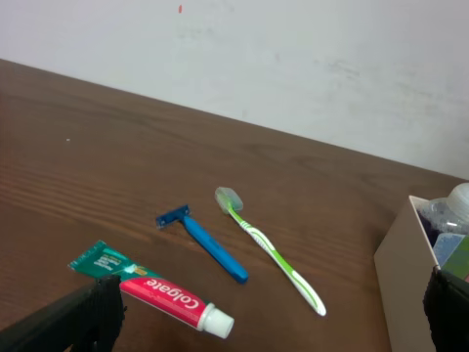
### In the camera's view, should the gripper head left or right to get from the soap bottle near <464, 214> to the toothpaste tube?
left

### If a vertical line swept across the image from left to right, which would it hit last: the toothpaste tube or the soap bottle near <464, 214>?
the soap bottle

